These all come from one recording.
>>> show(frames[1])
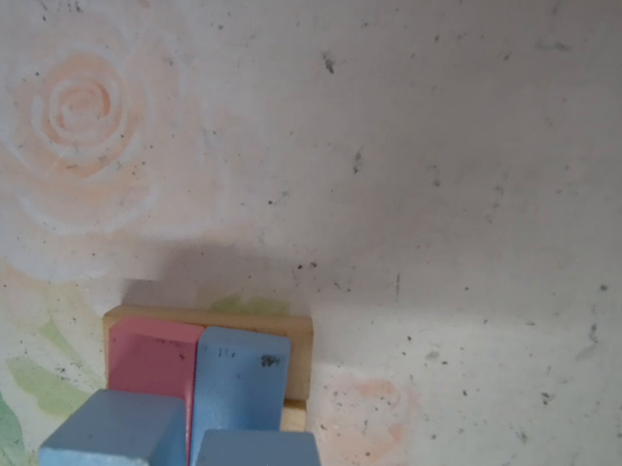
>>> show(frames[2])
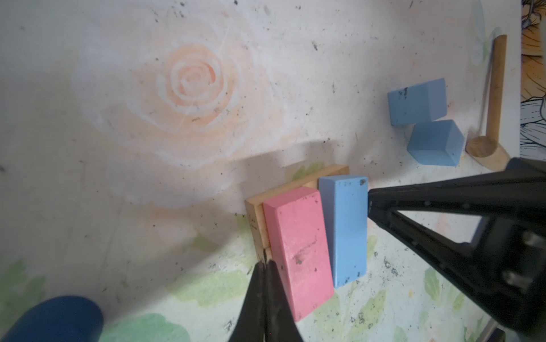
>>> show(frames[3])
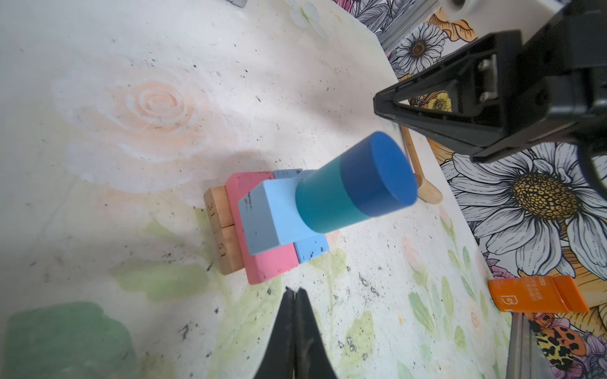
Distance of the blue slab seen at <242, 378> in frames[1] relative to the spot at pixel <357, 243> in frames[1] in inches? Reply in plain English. As the crow flies, the spot at pixel <357, 243> in frames[1] to the blue slab seen at <242, 378> in frames[1] is 2.4 in.
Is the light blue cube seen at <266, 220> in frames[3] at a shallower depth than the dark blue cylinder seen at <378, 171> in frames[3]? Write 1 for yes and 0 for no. 0
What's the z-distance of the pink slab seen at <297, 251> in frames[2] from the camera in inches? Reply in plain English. From where the picture was taken, the pink slab seen at <297, 251> in frames[2] is about 3.9 in away.
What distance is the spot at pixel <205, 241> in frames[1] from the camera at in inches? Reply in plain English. Relative to the camera, the spot at pixel <205, 241> in frames[1] sits at a depth of 5.4 in.
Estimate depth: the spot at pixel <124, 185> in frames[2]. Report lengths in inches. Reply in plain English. From where the picture was taken, the spot at pixel <124, 185> in frames[2] is about 3.5 in away.
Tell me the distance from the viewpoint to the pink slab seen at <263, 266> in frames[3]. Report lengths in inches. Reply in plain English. The z-distance from the camera to the pink slab seen at <263, 266> in frames[3] is 4.5 in.
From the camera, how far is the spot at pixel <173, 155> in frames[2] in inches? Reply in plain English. From the lens, the spot at pixel <173, 155> in frames[2] is about 3.8 in away.
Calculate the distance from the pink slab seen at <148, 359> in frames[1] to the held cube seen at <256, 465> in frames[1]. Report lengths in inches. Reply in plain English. The actual distance between the pink slab seen at <148, 359> in frames[1] and the held cube seen at <256, 465> in frames[1] is close to 1.9 in.
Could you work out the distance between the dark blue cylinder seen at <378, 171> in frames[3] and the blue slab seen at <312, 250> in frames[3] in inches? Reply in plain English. A string stretched from the dark blue cylinder seen at <378, 171> in frames[3] to the blue slab seen at <312, 250> in frames[3] would measure 3.3 in.
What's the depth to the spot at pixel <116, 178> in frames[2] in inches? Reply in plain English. From the lens, the spot at pixel <116, 178> in frames[2] is about 3.4 in away.
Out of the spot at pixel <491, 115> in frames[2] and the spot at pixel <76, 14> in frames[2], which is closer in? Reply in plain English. Checking the spot at pixel <491, 115> in frames[2] against the spot at pixel <76, 14> in frames[2], the one with less depth is the spot at pixel <76, 14> in frames[2].
